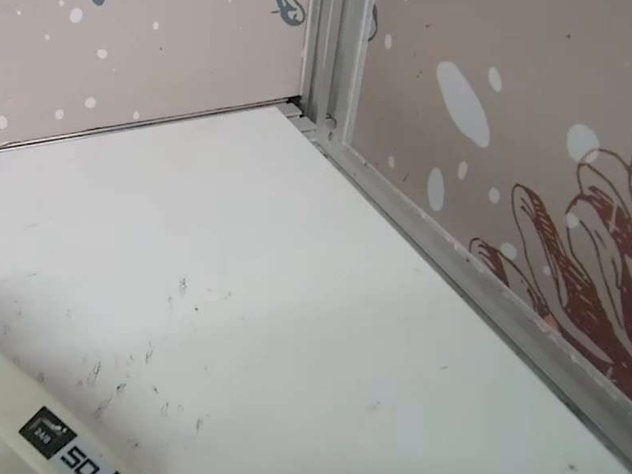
| the surface at (480, 128) depth from viewpoint (centimetres) | 40 |
| range the surface at (347, 72) to the surface at (485, 246) (centimetres) | 19 |
| the surface at (272, 165) to the surface at (555, 205) straight line (centimetres) | 17 |
